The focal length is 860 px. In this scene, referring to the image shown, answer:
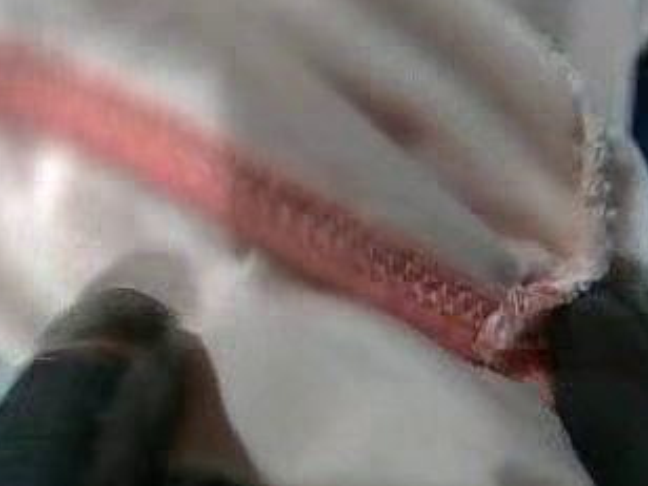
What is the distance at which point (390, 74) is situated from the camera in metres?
0.102

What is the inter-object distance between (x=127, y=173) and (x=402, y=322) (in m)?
0.036

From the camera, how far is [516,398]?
8.6 cm

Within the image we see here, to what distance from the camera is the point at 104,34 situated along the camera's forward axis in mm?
98

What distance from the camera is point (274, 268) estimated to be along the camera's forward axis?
95 millimetres

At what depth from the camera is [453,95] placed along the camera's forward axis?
102 millimetres

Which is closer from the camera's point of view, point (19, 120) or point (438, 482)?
point (438, 482)

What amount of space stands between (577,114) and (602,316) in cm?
3.0

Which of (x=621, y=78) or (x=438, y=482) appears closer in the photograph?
(x=438, y=482)

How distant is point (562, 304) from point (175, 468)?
0.043 meters

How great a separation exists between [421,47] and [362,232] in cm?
2.5

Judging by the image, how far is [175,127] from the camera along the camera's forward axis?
0.315 feet

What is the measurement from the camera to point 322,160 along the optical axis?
9.7 centimetres

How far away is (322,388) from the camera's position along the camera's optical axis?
8.7cm

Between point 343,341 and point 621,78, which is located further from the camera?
point 621,78

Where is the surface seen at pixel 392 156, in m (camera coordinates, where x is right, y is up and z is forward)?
(0.008, 0.010, 0.099)

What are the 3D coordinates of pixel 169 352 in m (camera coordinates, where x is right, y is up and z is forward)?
(-0.015, -0.011, 0.085)

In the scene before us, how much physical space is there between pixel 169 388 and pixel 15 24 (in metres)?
0.047

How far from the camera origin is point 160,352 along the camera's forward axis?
0.276 ft

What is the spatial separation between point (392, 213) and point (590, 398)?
0.096 feet

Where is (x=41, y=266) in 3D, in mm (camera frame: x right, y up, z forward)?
(-34, -3, 103)
